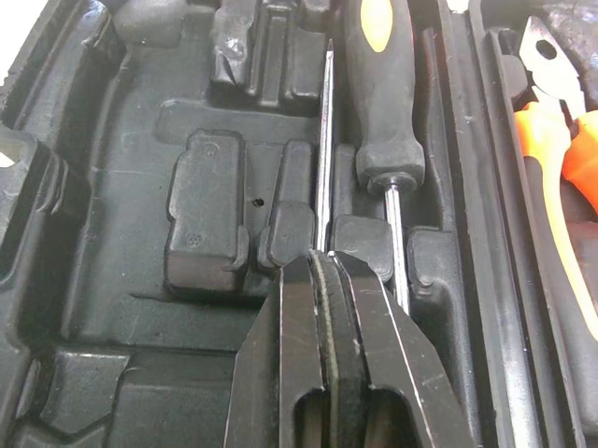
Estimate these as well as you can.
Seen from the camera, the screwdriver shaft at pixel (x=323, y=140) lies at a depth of 127 mm.
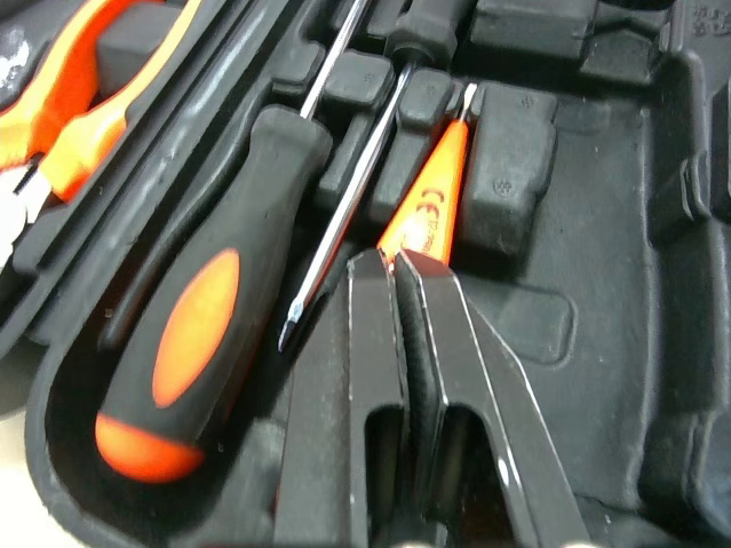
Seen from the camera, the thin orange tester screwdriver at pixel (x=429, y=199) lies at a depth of 111 mm.
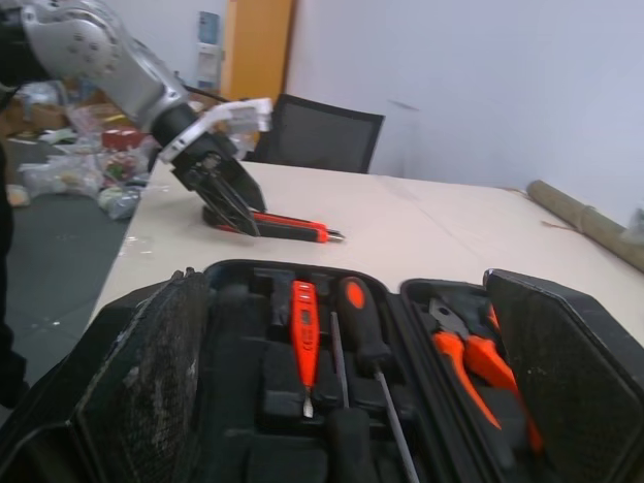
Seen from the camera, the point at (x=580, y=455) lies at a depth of 66 mm.
